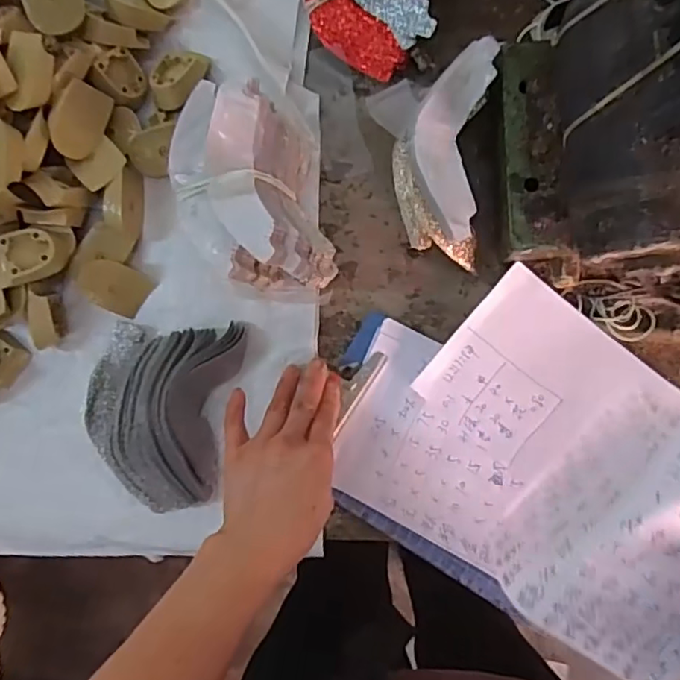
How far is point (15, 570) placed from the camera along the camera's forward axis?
127.1 cm

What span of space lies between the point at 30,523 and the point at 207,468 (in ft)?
0.591

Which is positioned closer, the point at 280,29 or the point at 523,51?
the point at 523,51

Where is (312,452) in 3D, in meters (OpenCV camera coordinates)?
(-0.018, 0.076, 0.406)

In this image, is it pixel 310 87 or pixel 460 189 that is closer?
pixel 460 189

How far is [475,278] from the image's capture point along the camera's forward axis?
0.479m

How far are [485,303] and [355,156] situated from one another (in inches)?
6.47

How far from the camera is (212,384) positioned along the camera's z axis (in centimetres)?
49.0

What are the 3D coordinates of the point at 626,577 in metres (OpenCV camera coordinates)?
(0.135, 0.111, 0.282)

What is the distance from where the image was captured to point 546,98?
1.326ft

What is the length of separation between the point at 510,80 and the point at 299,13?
202 mm

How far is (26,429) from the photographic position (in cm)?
52.7

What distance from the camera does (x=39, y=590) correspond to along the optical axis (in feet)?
4.245

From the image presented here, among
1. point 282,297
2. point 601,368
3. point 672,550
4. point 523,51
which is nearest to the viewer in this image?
point 672,550

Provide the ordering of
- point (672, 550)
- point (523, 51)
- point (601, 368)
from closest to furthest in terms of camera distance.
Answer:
point (672, 550) → point (523, 51) → point (601, 368)

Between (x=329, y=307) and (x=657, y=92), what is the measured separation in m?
0.280

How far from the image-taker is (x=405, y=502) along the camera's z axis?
47.3cm

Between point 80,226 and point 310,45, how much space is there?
0.823 ft

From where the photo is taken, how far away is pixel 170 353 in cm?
48.3

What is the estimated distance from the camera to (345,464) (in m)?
0.482

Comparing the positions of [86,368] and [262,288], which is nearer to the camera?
[262,288]

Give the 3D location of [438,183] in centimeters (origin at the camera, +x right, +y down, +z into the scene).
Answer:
(6.9, -11.0, 41.7)

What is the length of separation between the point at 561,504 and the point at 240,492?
7.96 inches
